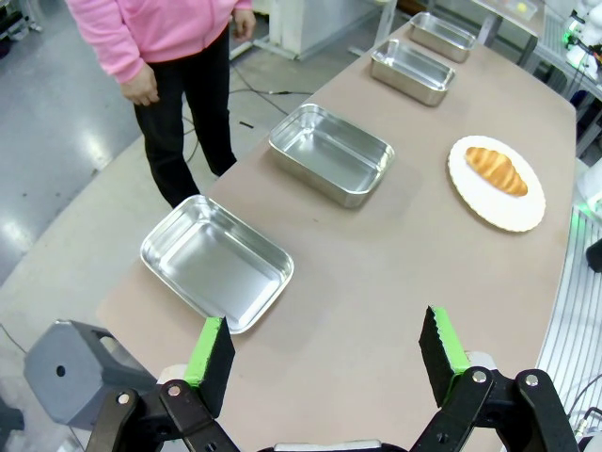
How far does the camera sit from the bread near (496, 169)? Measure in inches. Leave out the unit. 22.4
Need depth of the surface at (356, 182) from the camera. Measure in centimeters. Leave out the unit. 55.7
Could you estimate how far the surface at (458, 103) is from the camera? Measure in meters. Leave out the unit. 0.692
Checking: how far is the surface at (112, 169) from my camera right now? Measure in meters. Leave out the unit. 1.636
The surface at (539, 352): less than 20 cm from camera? Nope
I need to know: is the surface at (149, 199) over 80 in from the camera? Nope
